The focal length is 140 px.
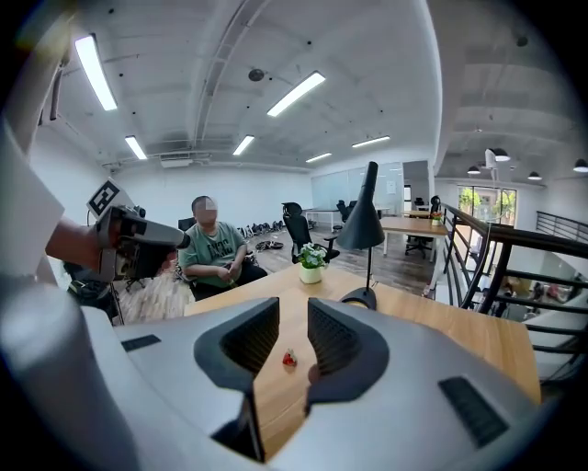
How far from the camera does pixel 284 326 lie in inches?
16.48

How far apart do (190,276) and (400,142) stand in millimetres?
5938

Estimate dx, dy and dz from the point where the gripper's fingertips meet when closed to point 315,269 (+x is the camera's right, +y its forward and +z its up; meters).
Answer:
(0.109, 0.550, -0.132)

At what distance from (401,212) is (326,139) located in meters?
3.864

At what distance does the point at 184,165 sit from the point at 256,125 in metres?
2.698

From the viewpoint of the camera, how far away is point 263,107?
8.857 ft

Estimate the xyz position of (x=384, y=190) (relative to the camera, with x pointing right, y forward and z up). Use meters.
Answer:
(3.260, 4.392, 1.501)

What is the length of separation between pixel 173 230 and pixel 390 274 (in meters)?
2.416

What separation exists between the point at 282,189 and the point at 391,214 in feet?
15.010

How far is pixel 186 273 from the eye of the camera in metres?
0.878

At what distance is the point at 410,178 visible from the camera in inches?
146.90

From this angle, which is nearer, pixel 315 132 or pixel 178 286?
pixel 178 286

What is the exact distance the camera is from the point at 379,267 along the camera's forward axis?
207.1cm

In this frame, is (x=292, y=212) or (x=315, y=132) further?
(x=315, y=132)

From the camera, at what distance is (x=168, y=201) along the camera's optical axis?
11.754 ft

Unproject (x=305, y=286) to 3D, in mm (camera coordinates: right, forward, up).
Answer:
(52, 641, -264)

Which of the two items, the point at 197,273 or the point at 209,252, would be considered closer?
the point at 197,273

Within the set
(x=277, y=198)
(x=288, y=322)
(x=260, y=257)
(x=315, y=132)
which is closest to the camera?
(x=288, y=322)

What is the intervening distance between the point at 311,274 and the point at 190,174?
5.455 metres

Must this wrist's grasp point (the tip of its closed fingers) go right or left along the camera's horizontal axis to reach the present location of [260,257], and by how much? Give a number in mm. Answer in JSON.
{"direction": "left", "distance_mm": 819}

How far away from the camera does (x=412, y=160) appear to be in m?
3.347

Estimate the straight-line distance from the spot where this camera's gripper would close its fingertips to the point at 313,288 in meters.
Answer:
0.563

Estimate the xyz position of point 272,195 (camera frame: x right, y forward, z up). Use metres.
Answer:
(-0.966, 5.784, 1.581)

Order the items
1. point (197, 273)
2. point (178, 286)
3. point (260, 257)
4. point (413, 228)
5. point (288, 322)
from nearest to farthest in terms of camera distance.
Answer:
point (288, 322) → point (197, 273) → point (413, 228) → point (178, 286) → point (260, 257)

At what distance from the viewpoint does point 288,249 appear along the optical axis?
3.494 metres

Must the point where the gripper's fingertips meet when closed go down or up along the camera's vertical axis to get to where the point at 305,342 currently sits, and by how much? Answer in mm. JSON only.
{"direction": "down", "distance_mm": 278}

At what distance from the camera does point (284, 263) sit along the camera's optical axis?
275.8cm
